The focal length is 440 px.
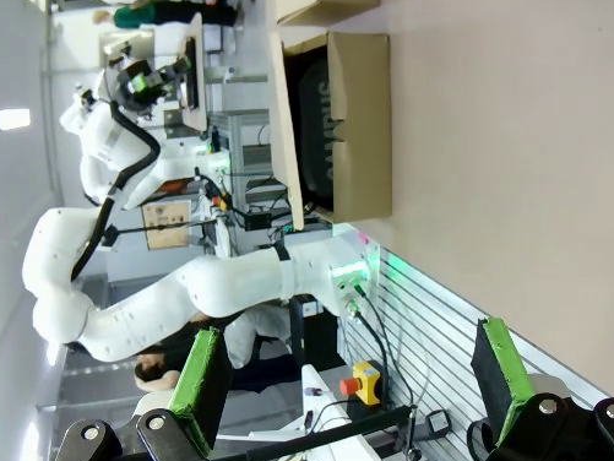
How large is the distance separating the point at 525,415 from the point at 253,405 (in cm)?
358.1

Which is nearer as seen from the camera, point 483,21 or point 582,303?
point 582,303

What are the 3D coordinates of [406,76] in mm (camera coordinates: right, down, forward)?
(119, -186, 510)

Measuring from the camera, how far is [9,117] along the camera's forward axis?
3.37 metres

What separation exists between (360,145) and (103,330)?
62.9cm

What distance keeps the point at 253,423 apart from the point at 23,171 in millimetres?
3150

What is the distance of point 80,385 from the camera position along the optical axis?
386.9 centimetres

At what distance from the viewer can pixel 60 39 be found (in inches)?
174.58

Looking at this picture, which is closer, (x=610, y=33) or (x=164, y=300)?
(x=610, y=33)

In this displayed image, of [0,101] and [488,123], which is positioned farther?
[0,101]

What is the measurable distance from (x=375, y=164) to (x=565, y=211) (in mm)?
293

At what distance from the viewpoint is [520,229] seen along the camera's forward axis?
375 mm

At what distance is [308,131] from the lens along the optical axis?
0.65m

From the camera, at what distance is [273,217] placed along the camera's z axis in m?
2.64

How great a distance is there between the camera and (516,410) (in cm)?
9.0

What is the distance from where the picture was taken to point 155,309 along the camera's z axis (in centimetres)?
86.2

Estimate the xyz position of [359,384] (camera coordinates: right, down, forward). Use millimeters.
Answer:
(119, 353, 980)
